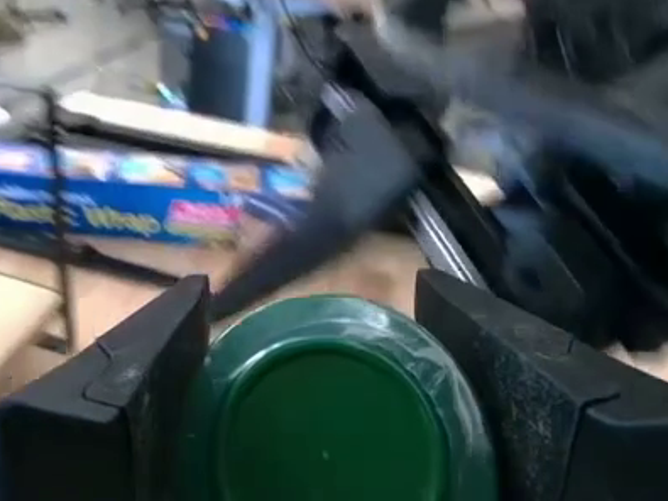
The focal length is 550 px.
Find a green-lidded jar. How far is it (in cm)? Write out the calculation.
Position in the image: (332, 410)
Edge pixels: (191, 397), (474, 397)
Size in pixels = 474 - 191 = 283 px
Real size ≈ 3.9 cm
Depth = focal length × real size / size in pixels = 550 × 3.9 / 283 = 7.6 cm
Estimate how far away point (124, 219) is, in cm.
47.1
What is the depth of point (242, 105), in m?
2.340
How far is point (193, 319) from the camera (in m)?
0.083
